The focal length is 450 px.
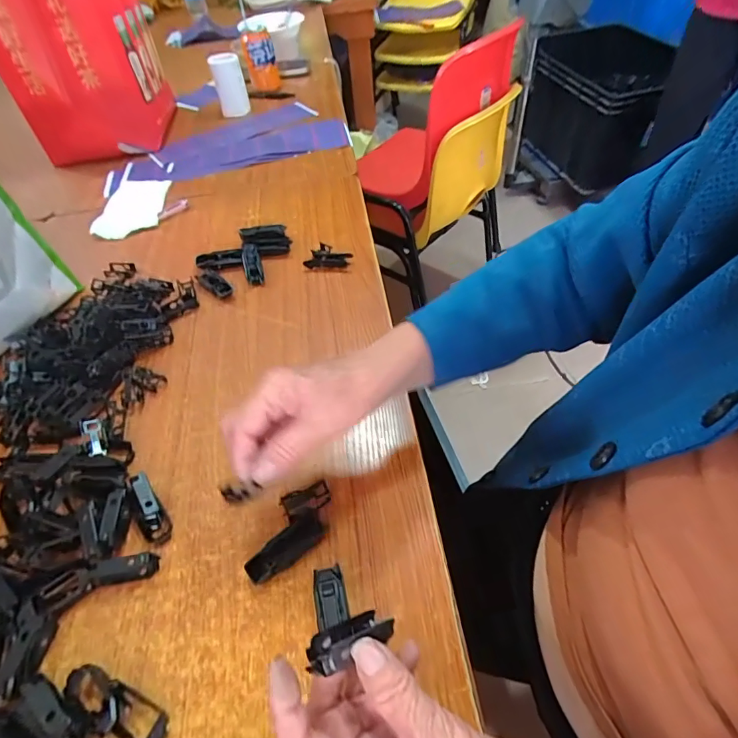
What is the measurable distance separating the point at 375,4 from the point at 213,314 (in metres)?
1.478

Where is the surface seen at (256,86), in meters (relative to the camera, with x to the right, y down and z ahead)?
(-0.255, -0.641, 1.029)

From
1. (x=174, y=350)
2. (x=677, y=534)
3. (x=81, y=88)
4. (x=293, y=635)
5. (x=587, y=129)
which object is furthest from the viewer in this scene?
(x=587, y=129)

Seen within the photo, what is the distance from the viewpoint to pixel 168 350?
0.514 meters

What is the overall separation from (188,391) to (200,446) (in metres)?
0.073

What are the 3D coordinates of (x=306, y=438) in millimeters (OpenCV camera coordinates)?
(-41, 46, 302)

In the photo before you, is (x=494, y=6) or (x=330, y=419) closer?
(x=330, y=419)

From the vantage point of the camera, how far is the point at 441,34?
4.863 feet

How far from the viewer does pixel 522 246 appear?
0.375 metres

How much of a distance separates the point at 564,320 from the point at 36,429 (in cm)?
49.4

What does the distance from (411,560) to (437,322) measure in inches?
7.14

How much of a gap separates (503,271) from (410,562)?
0.770ft

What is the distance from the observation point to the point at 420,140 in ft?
3.591

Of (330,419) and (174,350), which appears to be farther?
(174,350)

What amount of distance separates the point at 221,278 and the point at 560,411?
1.378 ft

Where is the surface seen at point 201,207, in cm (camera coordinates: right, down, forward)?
(-25.9, -24.9, 70.2)

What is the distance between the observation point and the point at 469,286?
360 millimetres

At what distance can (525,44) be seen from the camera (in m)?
1.231

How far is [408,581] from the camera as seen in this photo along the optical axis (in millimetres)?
335

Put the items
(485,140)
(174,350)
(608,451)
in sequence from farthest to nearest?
(485,140) > (174,350) > (608,451)

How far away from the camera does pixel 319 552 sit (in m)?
0.354

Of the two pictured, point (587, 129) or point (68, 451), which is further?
point (587, 129)

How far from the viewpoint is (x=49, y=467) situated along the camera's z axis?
40.2cm
